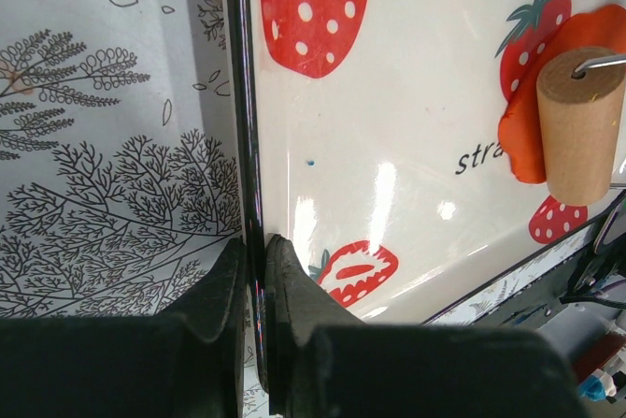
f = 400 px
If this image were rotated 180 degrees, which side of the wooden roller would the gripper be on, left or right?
Right.
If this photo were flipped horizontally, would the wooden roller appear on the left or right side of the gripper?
Left.
